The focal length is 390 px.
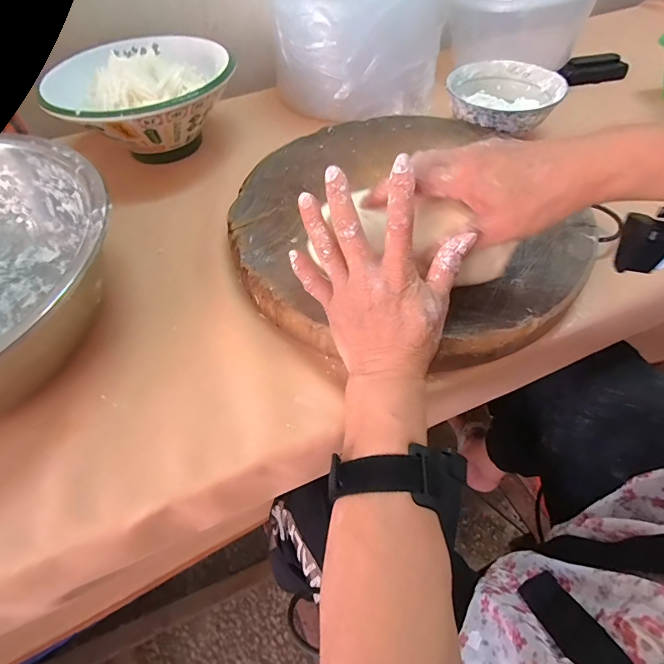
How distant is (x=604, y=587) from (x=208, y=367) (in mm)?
335

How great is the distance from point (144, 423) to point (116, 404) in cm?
3.5

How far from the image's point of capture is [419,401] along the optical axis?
264 millimetres

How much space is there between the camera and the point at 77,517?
0.272 m

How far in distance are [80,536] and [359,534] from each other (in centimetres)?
19.8

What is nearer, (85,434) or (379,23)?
(85,434)

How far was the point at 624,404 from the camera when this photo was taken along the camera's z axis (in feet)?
1.340

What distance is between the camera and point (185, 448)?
291 mm

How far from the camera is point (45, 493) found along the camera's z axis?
0.283m

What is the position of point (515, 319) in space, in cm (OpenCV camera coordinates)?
(14.8, -1.0, 31.7)

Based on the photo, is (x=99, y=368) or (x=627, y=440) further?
(x=627, y=440)

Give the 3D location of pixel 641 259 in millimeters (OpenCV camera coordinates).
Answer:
(209, -49, 265)

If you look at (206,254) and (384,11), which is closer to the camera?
(206,254)

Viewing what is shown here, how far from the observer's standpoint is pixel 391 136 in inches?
19.18

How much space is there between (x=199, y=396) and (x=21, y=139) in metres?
0.318

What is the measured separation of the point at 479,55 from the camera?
29.96 inches

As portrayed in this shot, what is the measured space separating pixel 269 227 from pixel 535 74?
44.4 cm

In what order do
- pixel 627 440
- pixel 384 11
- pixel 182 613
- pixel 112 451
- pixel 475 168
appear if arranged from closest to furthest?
pixel 475 168, pixel 112 451, pixel 627 440, pixel 384 11, pixel 182 613

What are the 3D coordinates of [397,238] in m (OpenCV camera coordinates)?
(0.044, -0.063, 0.263)

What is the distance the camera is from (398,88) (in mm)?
557

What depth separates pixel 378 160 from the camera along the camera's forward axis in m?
0.457

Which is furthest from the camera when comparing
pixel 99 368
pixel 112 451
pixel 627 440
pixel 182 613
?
pixel 182 613

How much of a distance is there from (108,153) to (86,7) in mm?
368
